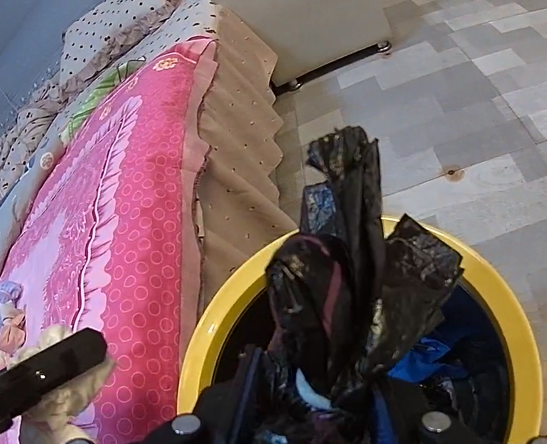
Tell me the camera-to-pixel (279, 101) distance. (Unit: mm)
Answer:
about 1314 mm
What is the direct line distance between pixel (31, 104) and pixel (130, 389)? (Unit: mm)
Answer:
about 1966 mm
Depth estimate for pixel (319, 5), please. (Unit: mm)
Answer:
about 1031 mm
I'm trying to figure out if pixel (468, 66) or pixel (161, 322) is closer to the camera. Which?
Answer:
pixel (161, 322)
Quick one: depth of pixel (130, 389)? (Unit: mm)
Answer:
about 288 mm
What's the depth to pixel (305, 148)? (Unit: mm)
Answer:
about 1091 mm
